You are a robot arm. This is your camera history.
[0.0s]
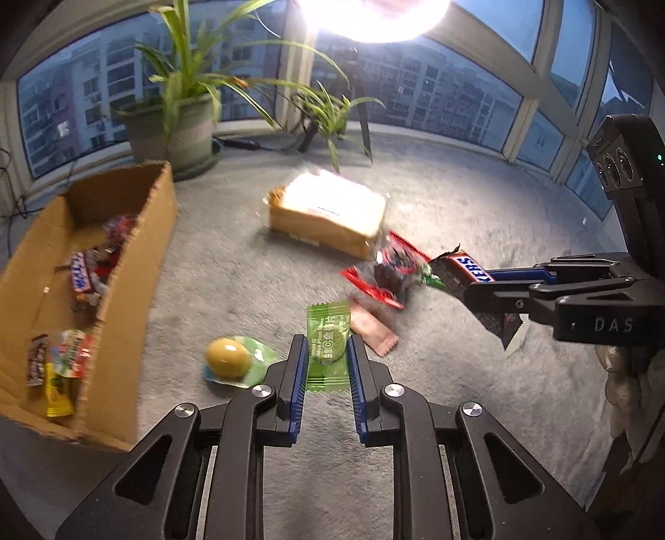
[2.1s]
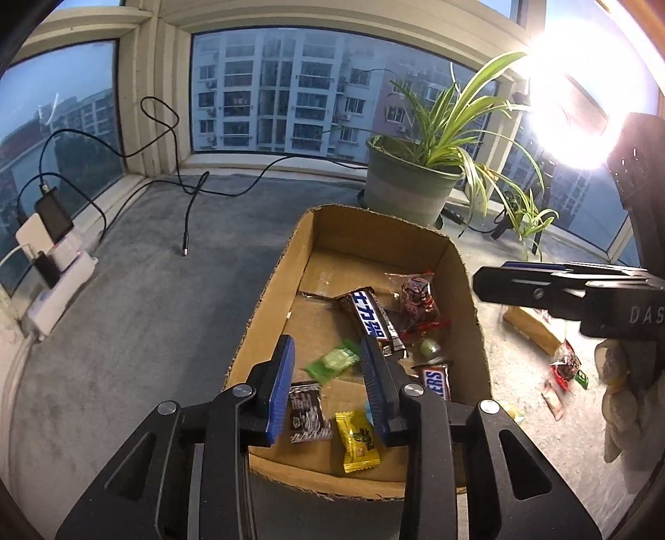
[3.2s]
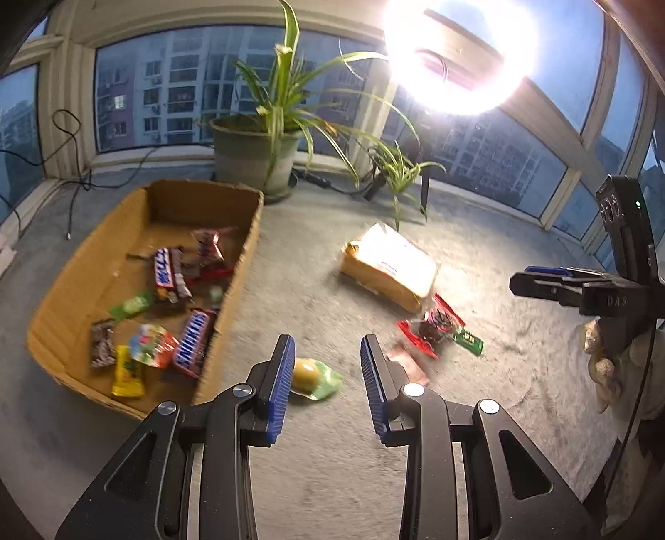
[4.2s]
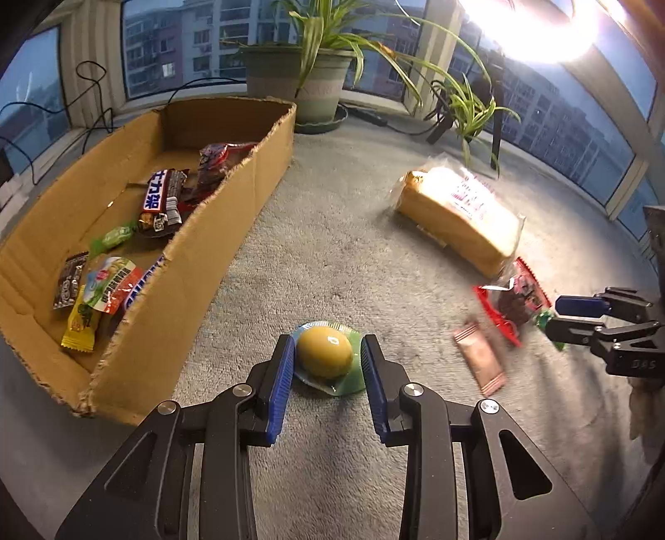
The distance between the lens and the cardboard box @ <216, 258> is 12.7 cm.
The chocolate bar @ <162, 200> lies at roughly 15.6 cm from the camera.
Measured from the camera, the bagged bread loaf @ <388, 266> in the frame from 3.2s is 28.9 cm away.
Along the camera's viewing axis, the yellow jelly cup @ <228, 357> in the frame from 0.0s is 14.4 cm out.
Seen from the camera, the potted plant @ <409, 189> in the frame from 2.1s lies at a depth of 31.4 cm.
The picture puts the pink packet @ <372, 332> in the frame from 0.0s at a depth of 18.9 cm.
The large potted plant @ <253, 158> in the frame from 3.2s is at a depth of 31.9 cm.
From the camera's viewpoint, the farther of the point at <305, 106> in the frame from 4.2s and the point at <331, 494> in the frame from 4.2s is the point at <305, 106> in the frame from 4.2s.
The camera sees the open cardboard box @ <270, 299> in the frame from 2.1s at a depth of 18.7 cm.
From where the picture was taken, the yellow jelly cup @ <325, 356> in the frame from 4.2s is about 11.4 cm away.
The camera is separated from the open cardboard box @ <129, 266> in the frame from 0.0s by 12.9 cm.
